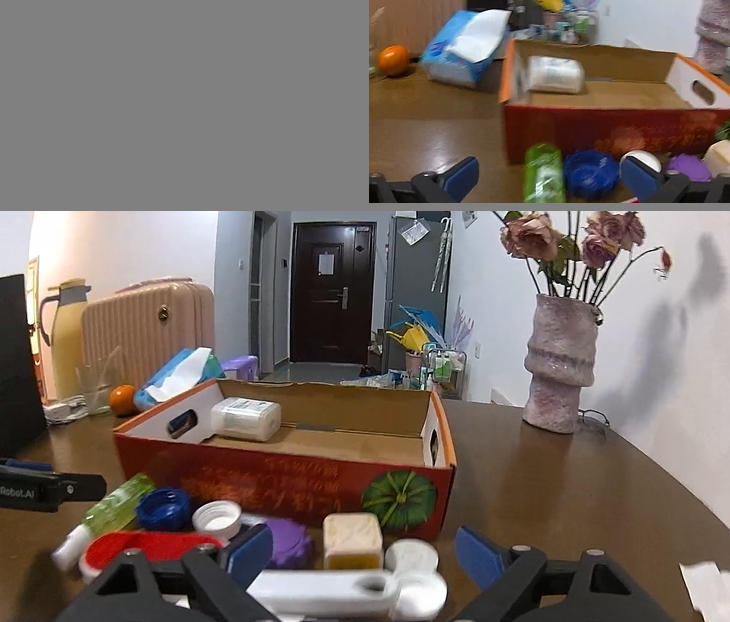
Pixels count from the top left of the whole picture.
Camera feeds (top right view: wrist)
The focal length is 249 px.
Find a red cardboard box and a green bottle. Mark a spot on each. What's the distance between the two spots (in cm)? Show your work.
Red cardboard box: pixel (619, 129), depth ≈ 23.9 cm
Green bottle: pixel (545, 191), depth ≈ 18.3 cm
Gap across the image ≈ 8.3 cm
Depth gap = 23.9 - 18.3 = 5.6 cm
Distance = √(gap across the image² + depth gap²) = √(8.3² + 5.6²) = 10.0 cm
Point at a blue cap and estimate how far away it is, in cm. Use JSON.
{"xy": [591, 175], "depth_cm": 21.6}
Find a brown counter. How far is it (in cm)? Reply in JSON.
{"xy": [387, 116], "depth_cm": 29.0}
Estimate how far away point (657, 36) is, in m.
1.250
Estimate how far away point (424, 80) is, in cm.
40.0
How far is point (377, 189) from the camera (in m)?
0.074
